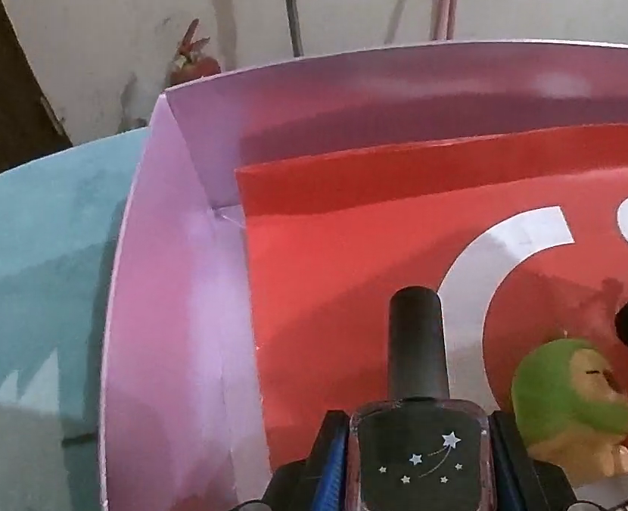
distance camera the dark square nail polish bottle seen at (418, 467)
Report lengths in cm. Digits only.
9.4
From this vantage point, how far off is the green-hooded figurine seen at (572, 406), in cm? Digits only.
10.8
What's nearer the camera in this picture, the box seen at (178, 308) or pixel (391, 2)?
box seen at (178, 308)
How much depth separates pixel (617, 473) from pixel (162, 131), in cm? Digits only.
4.9
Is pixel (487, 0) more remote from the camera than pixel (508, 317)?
yes
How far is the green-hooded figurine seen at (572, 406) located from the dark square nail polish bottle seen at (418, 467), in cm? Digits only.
5.0
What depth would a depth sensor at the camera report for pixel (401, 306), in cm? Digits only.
13.6
